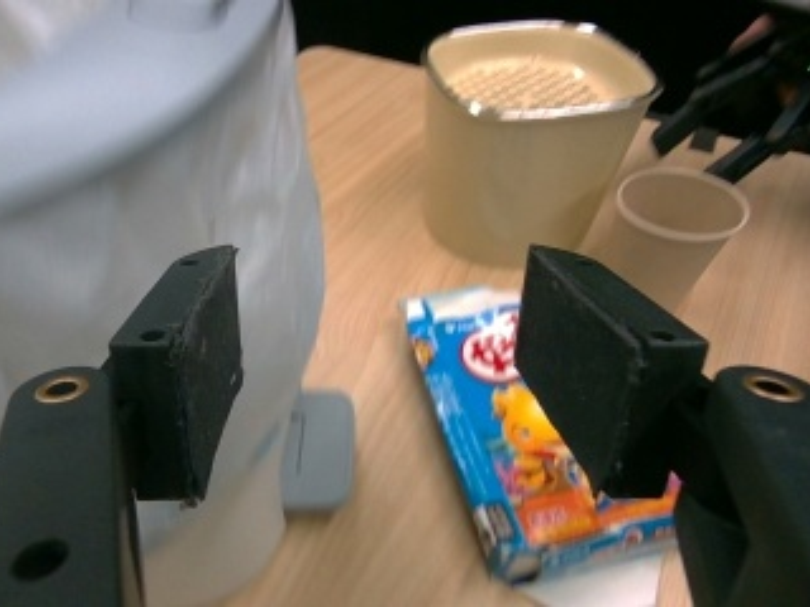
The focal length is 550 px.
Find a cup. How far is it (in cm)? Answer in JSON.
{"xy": [682, 211], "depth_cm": 36.7}
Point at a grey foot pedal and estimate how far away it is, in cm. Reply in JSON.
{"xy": [320, 441], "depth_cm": 29.2}
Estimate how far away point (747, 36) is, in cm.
40.6
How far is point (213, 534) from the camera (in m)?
0.221
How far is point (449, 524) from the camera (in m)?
0.289
